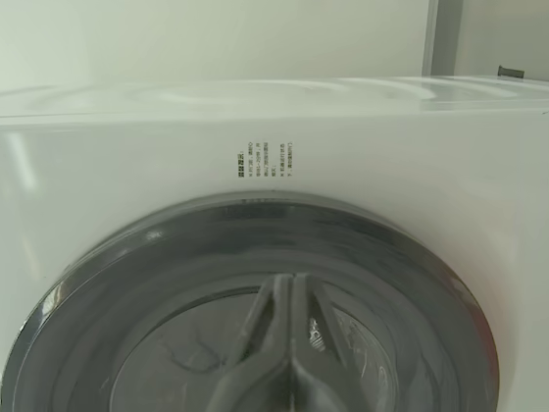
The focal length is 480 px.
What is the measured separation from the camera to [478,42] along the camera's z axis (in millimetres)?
930

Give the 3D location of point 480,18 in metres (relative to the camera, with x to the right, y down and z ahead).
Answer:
(0.386, -0.349, 0.922)

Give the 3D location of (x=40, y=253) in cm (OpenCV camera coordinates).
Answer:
(-19.1, 4.0, 41.0)

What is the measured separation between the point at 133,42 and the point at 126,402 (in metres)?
0.66

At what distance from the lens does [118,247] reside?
393mm

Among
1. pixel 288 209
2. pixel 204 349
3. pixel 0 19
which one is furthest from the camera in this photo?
pixel 0 19

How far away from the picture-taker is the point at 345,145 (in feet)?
1.32

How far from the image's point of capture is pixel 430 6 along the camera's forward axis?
3.043 ft

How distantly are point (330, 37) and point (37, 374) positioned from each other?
75.1 cm

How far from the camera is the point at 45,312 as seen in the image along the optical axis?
407 millimetres

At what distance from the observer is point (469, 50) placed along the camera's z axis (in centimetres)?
98.2

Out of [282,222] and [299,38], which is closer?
[282,222]

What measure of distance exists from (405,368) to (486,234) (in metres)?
0.15

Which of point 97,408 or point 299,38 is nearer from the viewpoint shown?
point 97,408

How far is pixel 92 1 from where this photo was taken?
888mm

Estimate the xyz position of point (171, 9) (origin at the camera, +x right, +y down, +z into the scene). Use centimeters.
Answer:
(-17.5, -33.5, 90.1)

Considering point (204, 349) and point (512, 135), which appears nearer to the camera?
point (512, 135)

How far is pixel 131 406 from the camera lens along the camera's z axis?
46.6cm

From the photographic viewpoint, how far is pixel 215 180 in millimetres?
402

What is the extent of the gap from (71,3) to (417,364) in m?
0.81

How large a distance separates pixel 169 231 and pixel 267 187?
0.09m

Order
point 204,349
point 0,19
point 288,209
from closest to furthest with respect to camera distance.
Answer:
point 288,209 → point 204,349 → point 0,19

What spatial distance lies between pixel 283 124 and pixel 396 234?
0.13m
